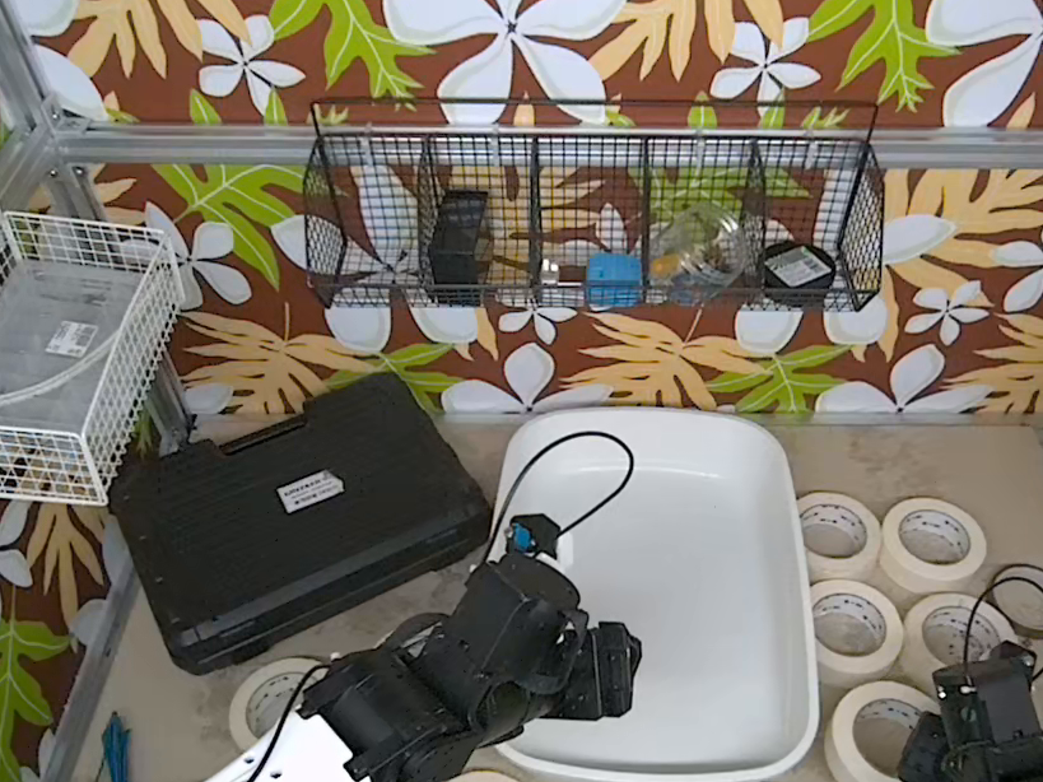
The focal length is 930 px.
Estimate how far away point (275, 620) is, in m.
0.98
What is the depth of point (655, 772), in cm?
82.1
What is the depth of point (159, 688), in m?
0.98
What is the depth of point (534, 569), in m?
0.58
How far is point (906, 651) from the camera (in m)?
0.98
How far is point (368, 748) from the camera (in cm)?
50.2
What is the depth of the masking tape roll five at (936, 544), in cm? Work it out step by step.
Physical size ~ 12.0 cm
Edges: (936, 494), (936, 595)
Size in the image = 595 - 494 = 101 px
Depth = focal length * physical size / size in the image = 930 * 12.0 / 101 = 110.5 cm
